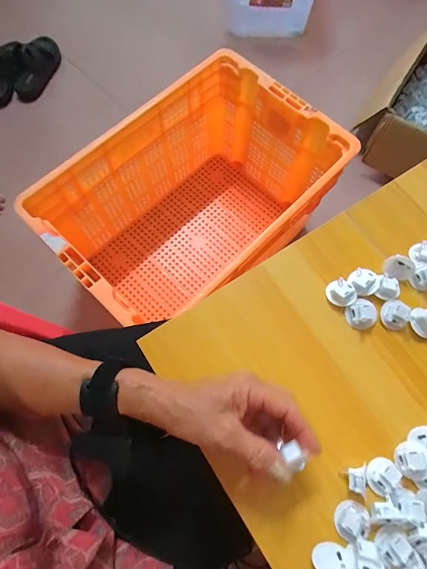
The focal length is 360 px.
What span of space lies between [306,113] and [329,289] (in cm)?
51.0

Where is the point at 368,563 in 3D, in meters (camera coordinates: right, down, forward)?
(0.132, 0.238, 0.304)

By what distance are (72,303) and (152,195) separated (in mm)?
402

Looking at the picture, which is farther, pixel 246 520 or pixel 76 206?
pixel 76 206

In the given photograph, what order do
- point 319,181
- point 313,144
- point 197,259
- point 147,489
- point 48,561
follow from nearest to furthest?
point 48,561, point 147,489, point 319,181, point 313,144, point 197,259

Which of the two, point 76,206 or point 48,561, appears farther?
point 76,206

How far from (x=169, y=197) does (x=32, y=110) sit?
577 millimetres

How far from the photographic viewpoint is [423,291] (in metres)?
0.410

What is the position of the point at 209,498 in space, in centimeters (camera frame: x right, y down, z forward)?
(-0.5, 26.7, 44.5)

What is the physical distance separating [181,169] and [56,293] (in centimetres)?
52.1

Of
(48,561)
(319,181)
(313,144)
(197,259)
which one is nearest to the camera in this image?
(48,561)

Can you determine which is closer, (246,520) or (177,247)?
(246,520)

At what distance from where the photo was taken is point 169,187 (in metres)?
1.047

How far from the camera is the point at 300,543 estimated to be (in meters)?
0.332

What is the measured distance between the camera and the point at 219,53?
0.778m

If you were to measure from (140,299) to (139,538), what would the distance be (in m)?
0.587

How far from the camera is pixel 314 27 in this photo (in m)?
1.199

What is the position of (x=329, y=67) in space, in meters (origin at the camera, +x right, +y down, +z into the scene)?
(0.409, -0.766, 1.256)

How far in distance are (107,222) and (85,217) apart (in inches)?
2.87

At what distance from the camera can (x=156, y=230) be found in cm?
100.4

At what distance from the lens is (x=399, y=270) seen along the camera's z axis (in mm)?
403

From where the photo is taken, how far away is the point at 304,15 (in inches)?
47.32

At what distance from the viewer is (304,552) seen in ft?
1.077
